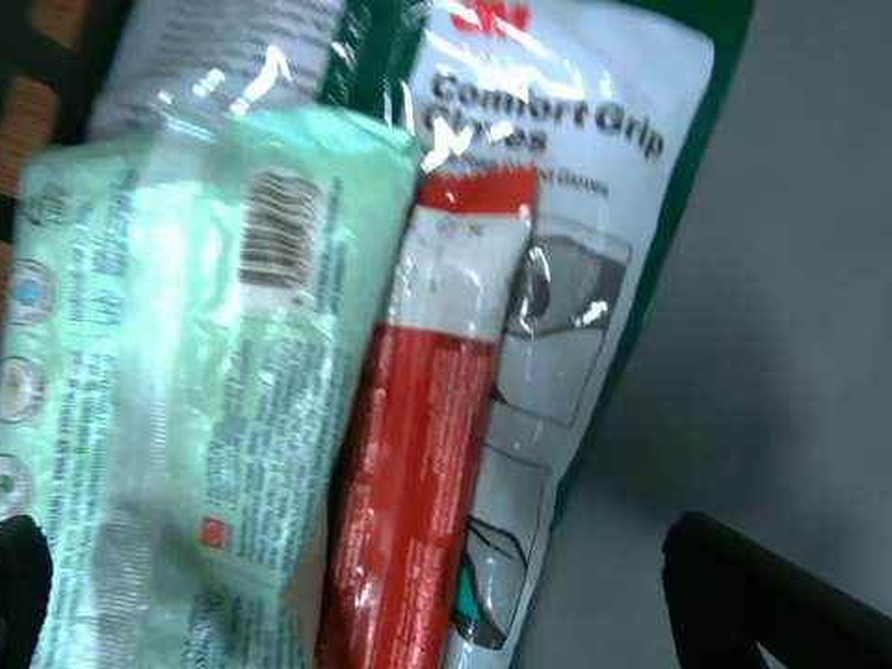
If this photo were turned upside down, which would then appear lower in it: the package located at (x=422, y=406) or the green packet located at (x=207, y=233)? The green packet.
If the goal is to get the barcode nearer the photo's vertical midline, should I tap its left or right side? Left.
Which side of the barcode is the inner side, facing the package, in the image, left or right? Right.
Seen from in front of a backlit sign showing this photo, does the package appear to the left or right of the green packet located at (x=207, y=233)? Right.
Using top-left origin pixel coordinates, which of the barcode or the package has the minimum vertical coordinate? The barcode.
